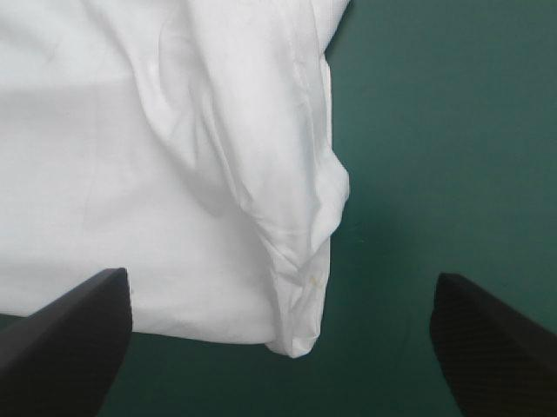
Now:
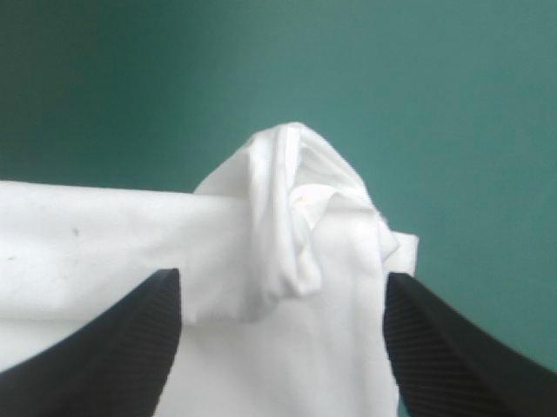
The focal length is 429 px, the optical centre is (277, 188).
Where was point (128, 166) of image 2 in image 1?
out of view
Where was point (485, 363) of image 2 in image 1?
on the gripper
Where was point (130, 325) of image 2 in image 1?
on the gripper
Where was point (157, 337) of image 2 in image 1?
on the gripper
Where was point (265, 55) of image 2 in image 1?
out of view
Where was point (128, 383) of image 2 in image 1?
on the gripper
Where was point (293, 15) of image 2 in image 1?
out of view
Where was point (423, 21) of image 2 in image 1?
out of view
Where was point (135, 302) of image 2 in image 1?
on the gripper
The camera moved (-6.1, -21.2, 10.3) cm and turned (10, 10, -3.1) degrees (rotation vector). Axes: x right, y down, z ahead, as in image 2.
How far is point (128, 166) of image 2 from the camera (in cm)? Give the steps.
In image 1: out of view, so can't triangulate
Depth by eye ≈ 19.4 cm
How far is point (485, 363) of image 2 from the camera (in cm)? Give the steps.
In image 1: it moves with the camera, so can't triangulate
Depth by eye ≈ 7.6 cm
